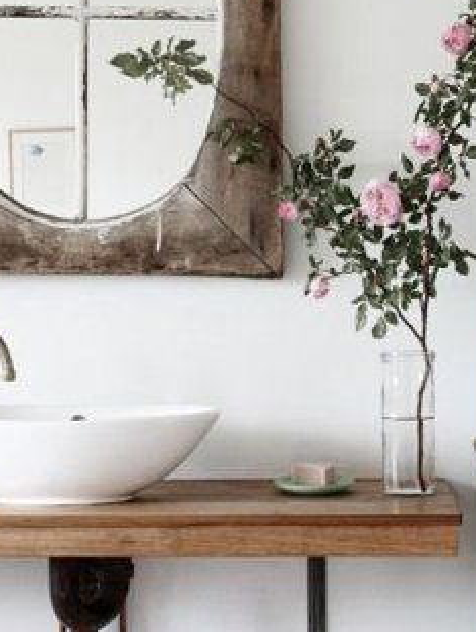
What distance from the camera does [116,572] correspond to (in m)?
2.71

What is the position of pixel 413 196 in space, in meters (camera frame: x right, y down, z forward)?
(0.34, -0.23, 2.78)

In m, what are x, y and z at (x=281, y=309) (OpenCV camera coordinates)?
(0.09, -0.01, 2.96)

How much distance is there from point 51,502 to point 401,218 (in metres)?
0.87

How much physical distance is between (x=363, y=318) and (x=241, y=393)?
34 cm

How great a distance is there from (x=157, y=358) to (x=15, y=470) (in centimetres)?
55

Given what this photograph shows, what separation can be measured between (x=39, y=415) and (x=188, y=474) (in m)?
0.33

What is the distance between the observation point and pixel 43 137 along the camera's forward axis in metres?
2.98

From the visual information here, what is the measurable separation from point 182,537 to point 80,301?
0.69 m

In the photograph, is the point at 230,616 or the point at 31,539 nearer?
the point at 31,539

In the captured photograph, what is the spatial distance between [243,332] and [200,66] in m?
0.54

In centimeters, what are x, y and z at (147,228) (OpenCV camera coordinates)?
(-18, -18, 295)

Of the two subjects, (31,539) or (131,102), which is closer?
(31,539)

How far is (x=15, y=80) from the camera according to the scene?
2.99m

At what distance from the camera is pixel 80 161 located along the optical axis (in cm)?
297

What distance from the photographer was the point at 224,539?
2479 millimetres

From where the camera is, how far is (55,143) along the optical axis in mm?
2977

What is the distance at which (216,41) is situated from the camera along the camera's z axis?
296 centimetres

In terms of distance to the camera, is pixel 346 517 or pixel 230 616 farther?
pixel 230 616

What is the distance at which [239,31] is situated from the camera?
2.94 m

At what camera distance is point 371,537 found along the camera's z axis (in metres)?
2.47
